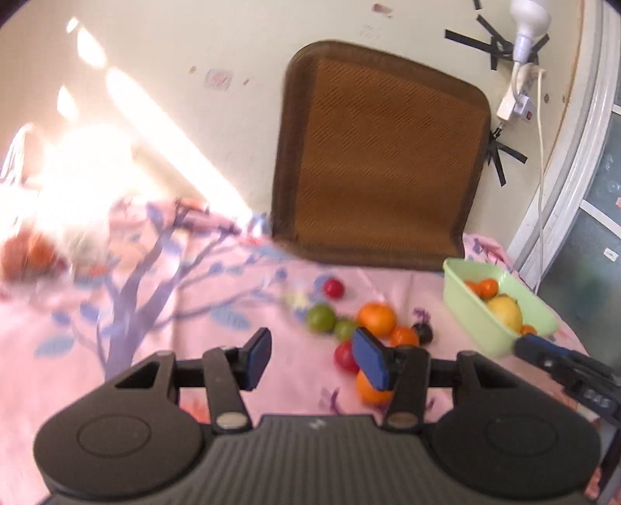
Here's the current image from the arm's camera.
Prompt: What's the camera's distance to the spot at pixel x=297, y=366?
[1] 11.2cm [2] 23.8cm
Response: 2

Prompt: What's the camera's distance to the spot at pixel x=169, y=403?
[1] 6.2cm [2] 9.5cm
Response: 1

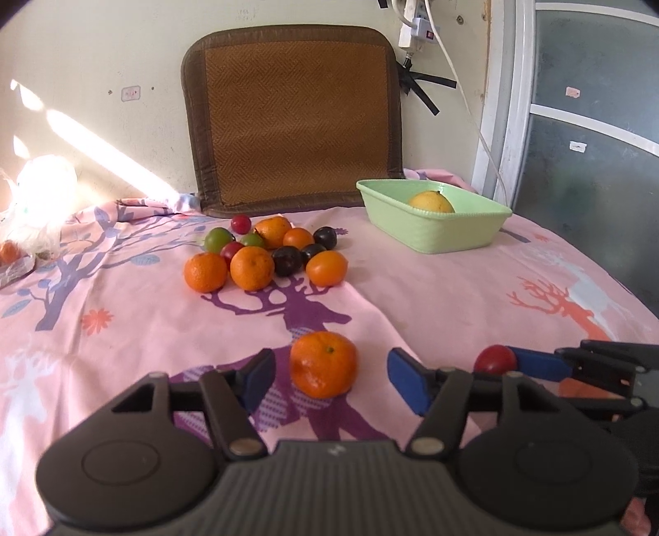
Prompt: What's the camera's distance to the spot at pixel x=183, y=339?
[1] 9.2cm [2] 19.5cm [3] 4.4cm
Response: 2

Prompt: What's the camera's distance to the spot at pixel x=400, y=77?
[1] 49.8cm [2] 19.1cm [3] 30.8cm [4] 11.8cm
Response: 1

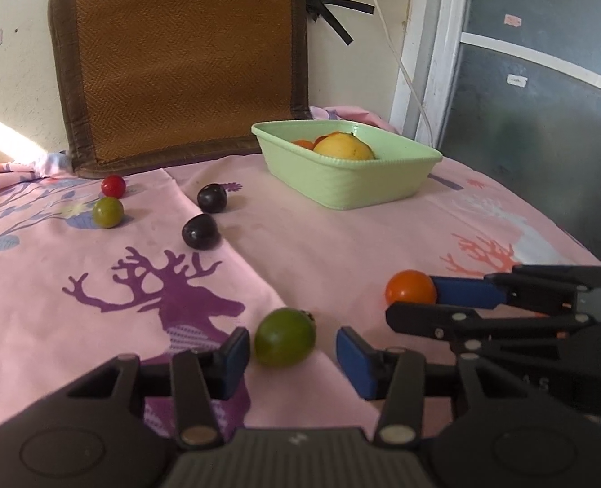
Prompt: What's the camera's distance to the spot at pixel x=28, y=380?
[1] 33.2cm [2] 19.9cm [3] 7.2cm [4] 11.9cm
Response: 4

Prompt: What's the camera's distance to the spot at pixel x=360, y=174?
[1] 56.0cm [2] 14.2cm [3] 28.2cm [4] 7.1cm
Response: 3

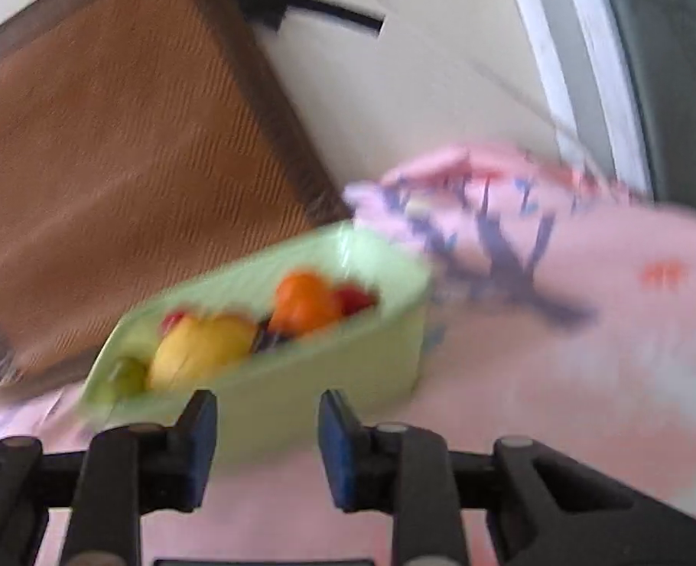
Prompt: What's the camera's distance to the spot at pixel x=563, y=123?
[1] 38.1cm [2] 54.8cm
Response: 2

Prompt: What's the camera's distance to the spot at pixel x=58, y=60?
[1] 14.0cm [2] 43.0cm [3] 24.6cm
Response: 2

